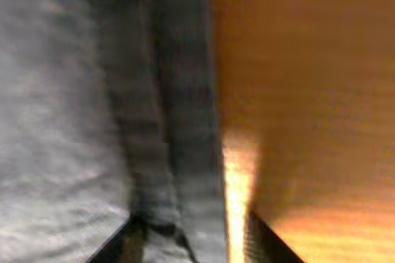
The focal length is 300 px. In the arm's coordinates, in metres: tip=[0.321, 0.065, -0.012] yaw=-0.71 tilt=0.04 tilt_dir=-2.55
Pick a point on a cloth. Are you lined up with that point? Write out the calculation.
Cloth: at (168, 178)
Spot straight below the gripper: (191, 237)
Error right in the picture: about -0.007 m
Error up in the picture: about 0.023 m
Picture right, in the arm's axes = (cos(yaw), sin(yaw)) = (cos(-0.71), sin(-0.71)) = (0.758, -0.652)
Picture up, in the arm's axes = (-sin(yaw), cos(yaw)) = (0.652, 0.758)
Move = error right * picture right + error up * picture up = -0.007 * (0.758, -0.652) + 0.023 * (0.652, 0.758) = (0.010, 0.022) m
New position = tip + move = (0.321, 0.065) + (0.010, 0.022) = (0.331, 0.087) m
Distance to move = sqrt(0.010^2 + 0.022^2) = 0.024 m
Lined up (within 0.02 m)? 0.024 >= 0.02, so no
